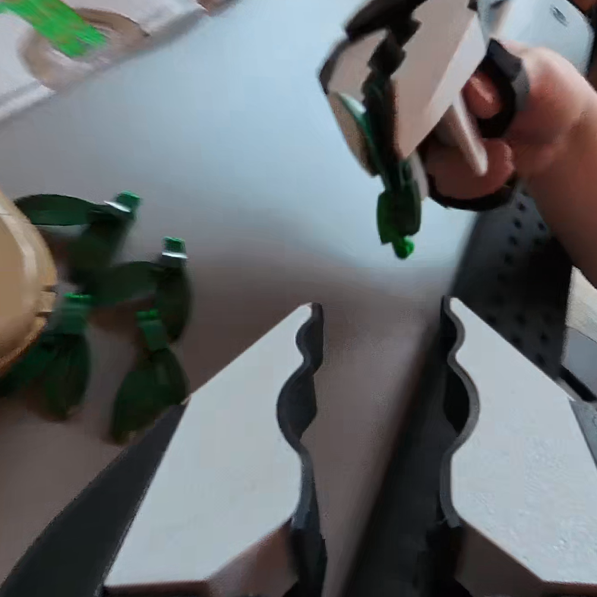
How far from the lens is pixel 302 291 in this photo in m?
0.281

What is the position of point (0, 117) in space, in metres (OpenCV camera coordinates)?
(-0.133, -0.080, 0.260)

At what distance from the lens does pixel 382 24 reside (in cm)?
22.4

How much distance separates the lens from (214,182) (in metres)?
0.293

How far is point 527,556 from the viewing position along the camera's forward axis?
2.27 inches

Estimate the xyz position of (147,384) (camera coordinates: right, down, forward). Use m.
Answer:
(-0.062, 0.038, 0.215)

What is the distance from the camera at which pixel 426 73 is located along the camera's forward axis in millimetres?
156

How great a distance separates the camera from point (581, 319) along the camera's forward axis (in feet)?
2.351

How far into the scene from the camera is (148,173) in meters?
0.279

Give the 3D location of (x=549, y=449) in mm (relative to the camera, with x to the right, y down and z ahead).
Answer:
(43, 26, 74)

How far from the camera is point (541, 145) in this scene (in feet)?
0.846

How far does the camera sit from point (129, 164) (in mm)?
276
